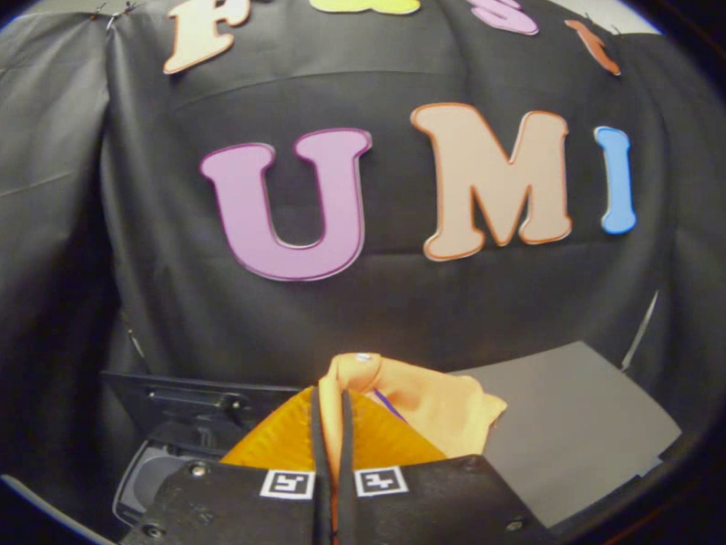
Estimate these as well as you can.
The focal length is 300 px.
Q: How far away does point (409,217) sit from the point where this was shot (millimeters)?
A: 491mm
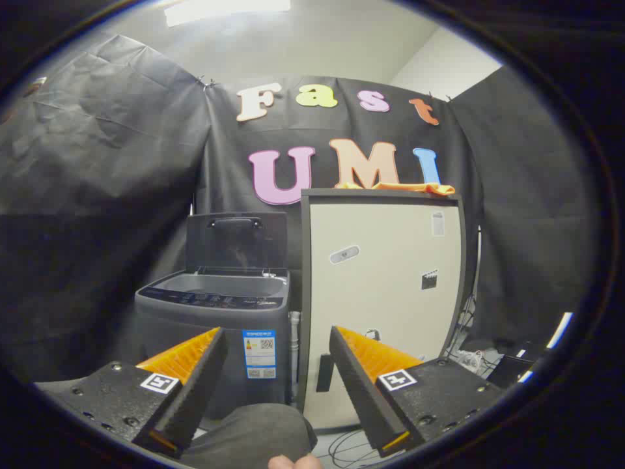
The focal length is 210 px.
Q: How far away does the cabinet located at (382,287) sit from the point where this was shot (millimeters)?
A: 373mm
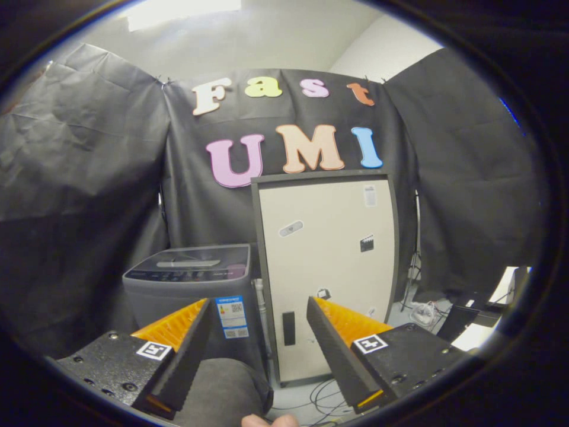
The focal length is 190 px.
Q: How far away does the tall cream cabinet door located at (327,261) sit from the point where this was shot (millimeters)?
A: 421mm
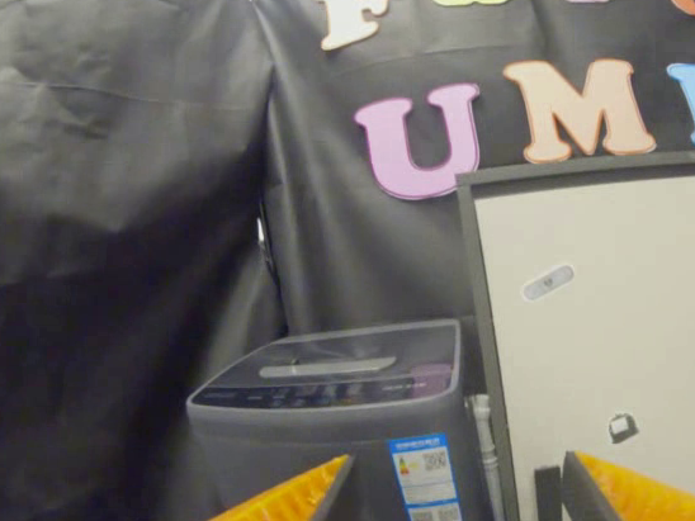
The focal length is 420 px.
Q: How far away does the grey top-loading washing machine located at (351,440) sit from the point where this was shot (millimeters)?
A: 408mm
